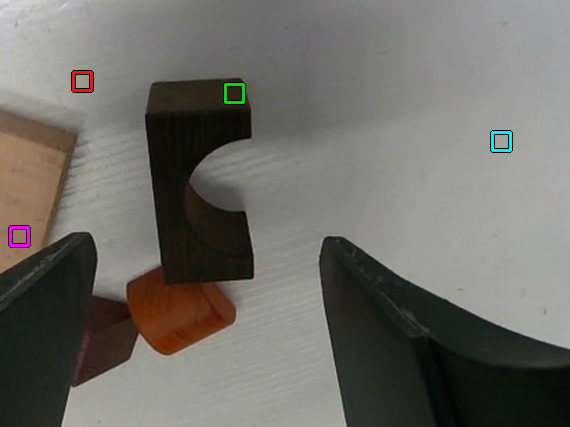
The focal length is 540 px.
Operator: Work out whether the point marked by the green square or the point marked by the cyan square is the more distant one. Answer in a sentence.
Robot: Of the point marked by the green square and the point marked by the cyan square, the more remote from the camera is the point marked by the cyan square.
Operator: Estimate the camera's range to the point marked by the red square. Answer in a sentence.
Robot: The point marked by the red square is at a depth of 16.5 centimeters.
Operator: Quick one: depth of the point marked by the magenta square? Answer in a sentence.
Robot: The point marked by the magenta square lies at roughly 17.4 centimeters from the camera.
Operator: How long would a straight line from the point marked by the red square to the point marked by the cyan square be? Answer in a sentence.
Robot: The point marked by the red square and the point marked by the cyan square sit about 14.7 centimeters from each other.
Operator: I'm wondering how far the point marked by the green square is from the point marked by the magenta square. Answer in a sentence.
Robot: Between the point marked by the magenta square and the point marked by the green square, the distance is 8.7 centimeters.
